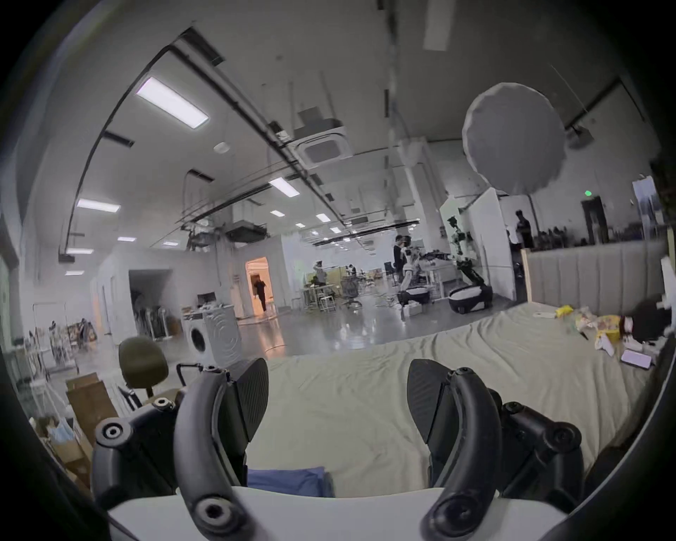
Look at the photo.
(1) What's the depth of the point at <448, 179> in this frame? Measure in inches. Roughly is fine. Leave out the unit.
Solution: 232
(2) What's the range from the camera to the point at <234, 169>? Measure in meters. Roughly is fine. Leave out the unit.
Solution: 5.68
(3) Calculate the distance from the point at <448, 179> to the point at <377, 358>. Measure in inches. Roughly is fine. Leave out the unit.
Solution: 280
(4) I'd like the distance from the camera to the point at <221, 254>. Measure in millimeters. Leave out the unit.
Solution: 7128
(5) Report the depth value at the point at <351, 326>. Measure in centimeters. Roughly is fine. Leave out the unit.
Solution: 376
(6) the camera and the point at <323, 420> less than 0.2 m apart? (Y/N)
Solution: N.
